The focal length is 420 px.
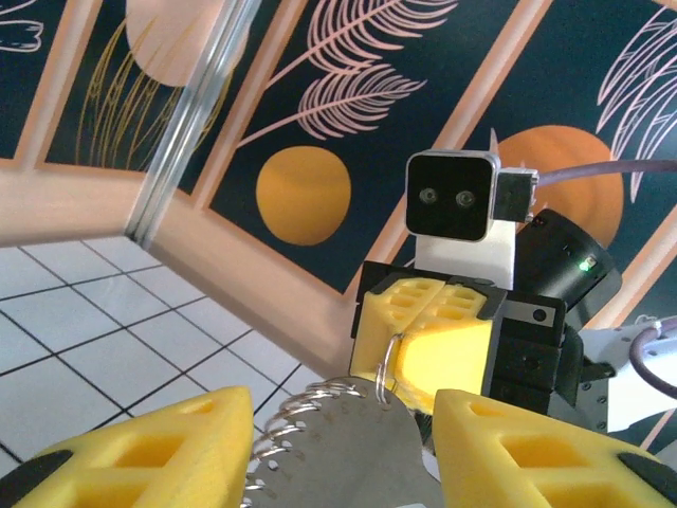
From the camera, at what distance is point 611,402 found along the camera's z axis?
0.28 m

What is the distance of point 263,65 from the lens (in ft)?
2.41

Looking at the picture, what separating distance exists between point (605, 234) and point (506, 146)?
0.20m

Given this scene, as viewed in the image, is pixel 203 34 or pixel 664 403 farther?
pixel 203 34

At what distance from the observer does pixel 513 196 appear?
0.648 ft

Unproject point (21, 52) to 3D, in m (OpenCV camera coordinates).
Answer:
(-0.360, -0.233, 0.475)

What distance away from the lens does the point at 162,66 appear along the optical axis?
66.5 cm

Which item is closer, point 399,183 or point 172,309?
point 172,309

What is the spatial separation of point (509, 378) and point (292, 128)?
2.074 ft

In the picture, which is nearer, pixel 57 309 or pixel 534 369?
pixel 534 369

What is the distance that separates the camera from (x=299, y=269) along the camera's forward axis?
76.4cm

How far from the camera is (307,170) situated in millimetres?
741

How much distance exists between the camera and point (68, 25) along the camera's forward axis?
0.50 metres

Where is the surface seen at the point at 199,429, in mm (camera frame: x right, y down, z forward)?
(-23, 30, 71)

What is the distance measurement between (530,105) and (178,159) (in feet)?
2.01

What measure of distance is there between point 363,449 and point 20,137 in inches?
23.95

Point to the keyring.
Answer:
[388, 366]

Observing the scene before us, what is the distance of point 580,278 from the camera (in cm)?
25.5
